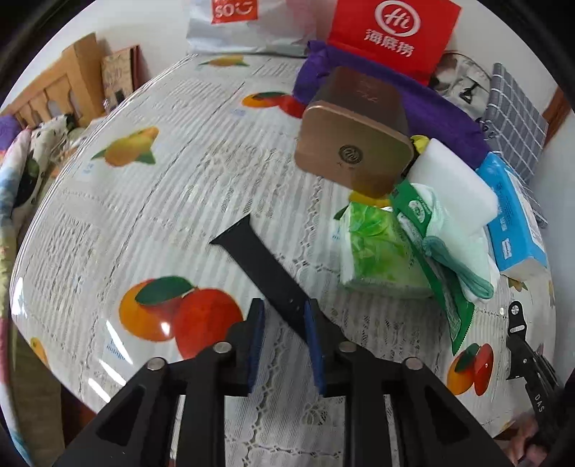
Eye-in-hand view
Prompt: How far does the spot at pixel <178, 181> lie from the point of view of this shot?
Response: 15.5 centimetres.

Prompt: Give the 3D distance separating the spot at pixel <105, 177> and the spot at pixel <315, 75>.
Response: 24.1 centimetres.

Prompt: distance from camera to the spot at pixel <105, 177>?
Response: 14.8 centimetres.

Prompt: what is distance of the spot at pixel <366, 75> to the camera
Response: 16.3 centimetres.

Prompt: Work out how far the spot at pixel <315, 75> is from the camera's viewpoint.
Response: 18.8 centimetres.

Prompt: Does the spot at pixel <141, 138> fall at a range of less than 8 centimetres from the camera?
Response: No.

